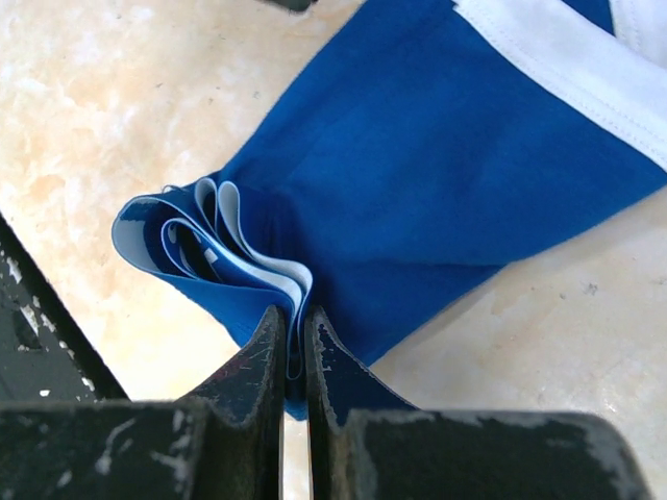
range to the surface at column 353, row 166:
16 cm.
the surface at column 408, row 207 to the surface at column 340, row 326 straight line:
5 cm.
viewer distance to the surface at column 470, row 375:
15 cm.
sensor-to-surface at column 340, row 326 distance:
15 cm.
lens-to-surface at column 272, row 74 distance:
19 cm.
